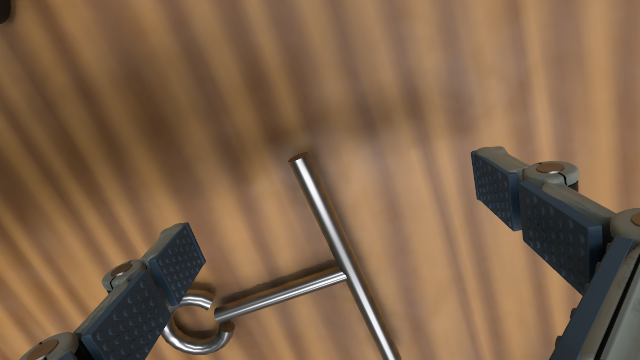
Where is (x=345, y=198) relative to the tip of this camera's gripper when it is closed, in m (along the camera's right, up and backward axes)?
(0.013, 0.002, -0.067)

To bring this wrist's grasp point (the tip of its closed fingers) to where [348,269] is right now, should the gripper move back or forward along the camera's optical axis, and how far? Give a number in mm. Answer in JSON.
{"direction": "forward", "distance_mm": 67}

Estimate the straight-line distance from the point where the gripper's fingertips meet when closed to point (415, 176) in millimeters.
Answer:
85

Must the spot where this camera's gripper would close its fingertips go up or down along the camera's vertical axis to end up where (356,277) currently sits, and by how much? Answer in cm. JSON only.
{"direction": "down", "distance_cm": 5.2}

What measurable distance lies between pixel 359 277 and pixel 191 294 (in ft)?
0.40

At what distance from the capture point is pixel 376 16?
197 mm

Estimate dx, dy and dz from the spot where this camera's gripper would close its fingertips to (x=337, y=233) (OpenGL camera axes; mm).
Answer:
(7, -20, -58)

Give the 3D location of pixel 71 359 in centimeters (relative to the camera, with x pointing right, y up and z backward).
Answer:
(-6.9, -5.0, -9.7)

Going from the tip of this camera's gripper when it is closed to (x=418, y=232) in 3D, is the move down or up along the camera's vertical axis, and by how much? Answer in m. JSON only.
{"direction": "down", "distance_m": 0.022}

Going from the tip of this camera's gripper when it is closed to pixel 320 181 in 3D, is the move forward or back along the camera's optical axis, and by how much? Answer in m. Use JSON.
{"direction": "forward", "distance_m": 0.051}

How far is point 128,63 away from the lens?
0.21m

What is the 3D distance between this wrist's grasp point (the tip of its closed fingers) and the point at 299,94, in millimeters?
82

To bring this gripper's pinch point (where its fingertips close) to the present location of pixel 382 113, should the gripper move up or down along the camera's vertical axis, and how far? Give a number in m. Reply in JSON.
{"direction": "up", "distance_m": 0.056}

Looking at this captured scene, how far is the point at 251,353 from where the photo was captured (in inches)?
11.33

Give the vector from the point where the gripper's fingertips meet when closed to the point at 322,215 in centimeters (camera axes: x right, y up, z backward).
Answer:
(-0.3, -0.8, -5.3)

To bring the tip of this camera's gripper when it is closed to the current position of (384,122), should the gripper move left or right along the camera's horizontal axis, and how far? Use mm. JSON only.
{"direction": "right", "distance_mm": 36}

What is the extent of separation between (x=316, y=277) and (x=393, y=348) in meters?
0.08

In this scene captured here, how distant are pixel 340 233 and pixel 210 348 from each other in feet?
0.46

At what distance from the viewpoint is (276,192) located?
23.6 cm

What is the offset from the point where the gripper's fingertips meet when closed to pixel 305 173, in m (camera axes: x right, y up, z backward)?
(-0.013, 0.019, -0.044)
